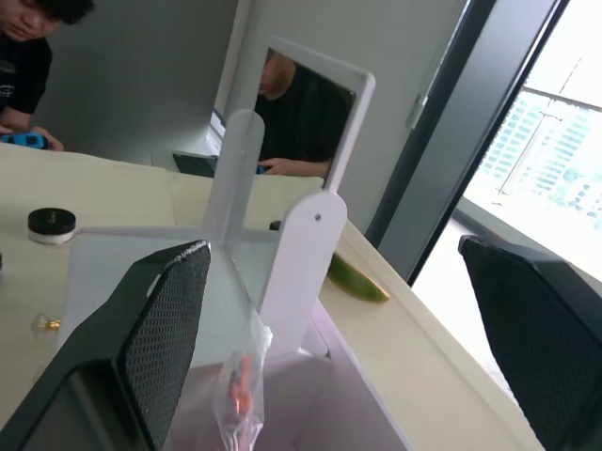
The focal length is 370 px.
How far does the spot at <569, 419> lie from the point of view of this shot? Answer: I'd say 6.3 cm.
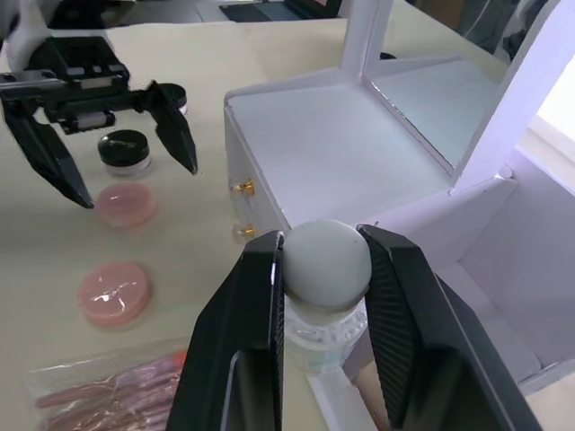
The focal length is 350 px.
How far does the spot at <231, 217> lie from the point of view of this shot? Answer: I'd say 36.8 cm.
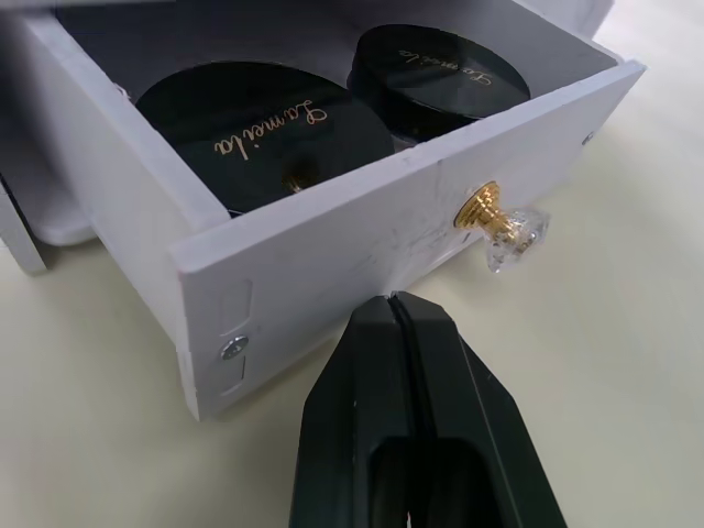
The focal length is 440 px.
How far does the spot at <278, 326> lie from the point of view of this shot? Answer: I'd say 7.6 cm.
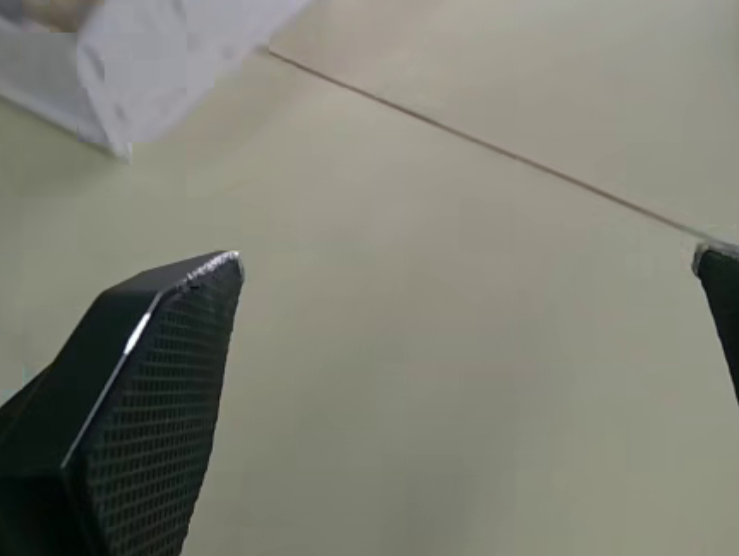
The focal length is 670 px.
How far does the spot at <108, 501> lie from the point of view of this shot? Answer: I'd say 6.3 cm.
